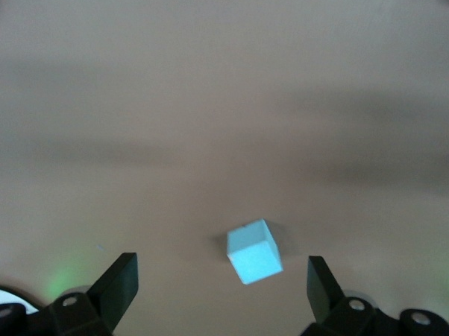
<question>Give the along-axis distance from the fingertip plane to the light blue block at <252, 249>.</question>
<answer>About 22.6 cm.</answer>
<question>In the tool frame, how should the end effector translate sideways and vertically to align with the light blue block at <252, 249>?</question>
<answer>Right by 2.6 cm, down by 8.1 cm.</answer>
